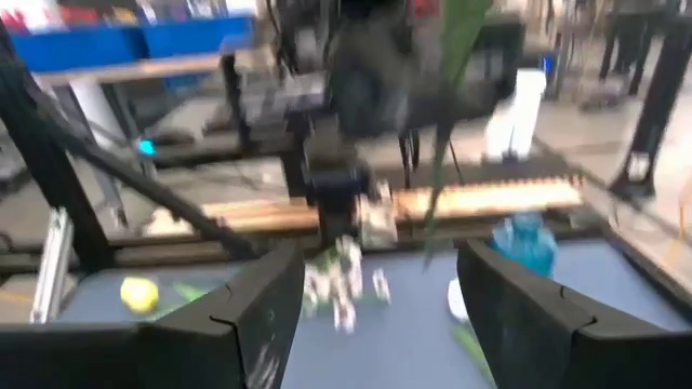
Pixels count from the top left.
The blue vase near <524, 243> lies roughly 0.292 metres from the fingertips.
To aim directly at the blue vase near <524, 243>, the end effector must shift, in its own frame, down.
